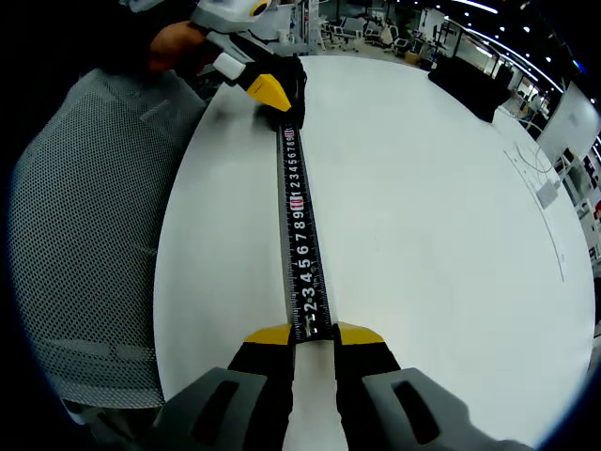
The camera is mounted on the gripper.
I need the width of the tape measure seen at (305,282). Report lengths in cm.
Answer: Edge to edge, the tape measure seen at (305,282) spans 2.4 centimetres.
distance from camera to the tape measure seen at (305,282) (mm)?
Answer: The depth of the tape measure seen at (305,282) is 128 millimetres.
